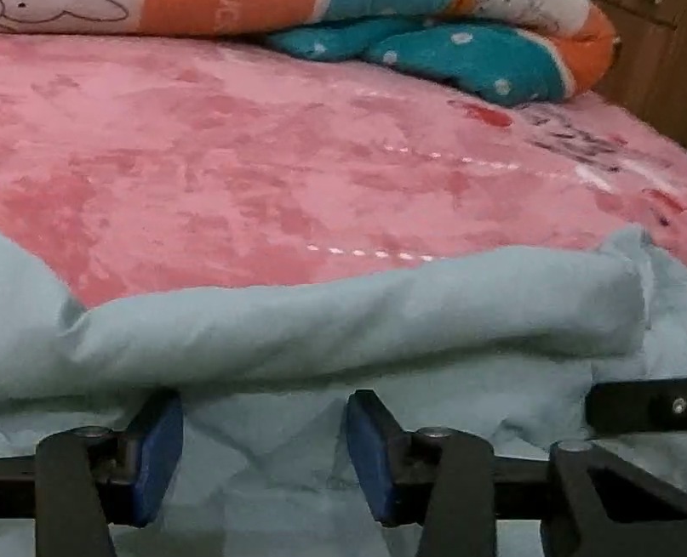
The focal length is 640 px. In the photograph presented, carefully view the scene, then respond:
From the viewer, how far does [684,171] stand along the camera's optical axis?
2.723ft

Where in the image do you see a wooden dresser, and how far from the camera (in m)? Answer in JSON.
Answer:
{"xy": [646, 45], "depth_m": 1.689}

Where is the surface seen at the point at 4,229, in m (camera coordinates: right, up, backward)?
(-0.213, 0.030, -0.359)

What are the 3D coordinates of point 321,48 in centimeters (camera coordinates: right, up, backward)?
(-2.6, 31.7, -83.2)

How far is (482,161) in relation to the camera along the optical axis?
625mm

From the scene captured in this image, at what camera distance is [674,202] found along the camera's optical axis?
0.692 metres

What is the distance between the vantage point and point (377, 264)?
427mm

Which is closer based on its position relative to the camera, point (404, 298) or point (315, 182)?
point (404, 298)

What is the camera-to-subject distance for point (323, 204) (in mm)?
483

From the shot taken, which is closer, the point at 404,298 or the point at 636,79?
the point at 404,298

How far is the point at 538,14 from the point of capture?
3.040 feet

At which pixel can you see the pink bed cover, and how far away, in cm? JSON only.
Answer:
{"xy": [135, 139], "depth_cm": 49.2}

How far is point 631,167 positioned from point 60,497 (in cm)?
82.7

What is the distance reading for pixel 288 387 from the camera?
0.149m

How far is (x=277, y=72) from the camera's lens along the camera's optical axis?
0.725m

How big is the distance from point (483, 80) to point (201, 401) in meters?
0.810

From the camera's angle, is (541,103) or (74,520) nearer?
(74,520)

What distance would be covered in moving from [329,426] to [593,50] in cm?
102.8

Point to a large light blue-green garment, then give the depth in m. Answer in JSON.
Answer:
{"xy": [357, 317], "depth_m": 0.148}

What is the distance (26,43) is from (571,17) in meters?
0.830
